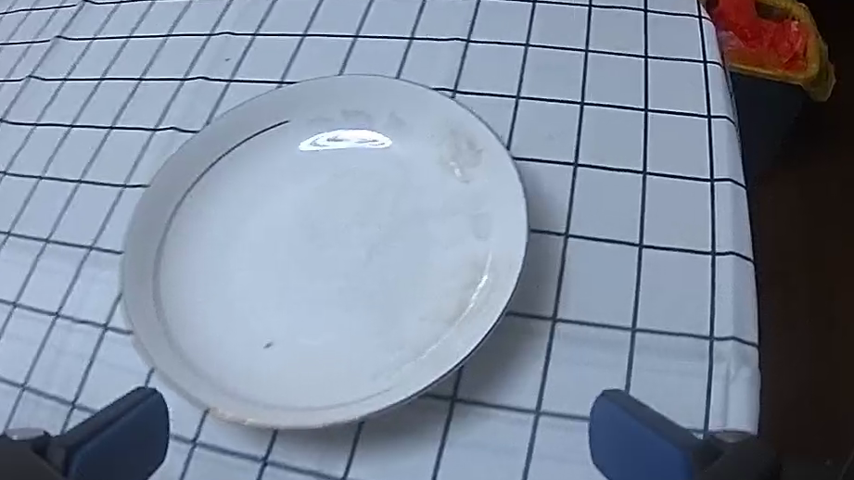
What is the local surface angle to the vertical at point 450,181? 57°
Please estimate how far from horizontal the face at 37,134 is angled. 0°
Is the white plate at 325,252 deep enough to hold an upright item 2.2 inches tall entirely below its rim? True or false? False
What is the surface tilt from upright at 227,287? 74°
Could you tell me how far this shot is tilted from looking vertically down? 34°
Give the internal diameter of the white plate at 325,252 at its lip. 7.6 inches
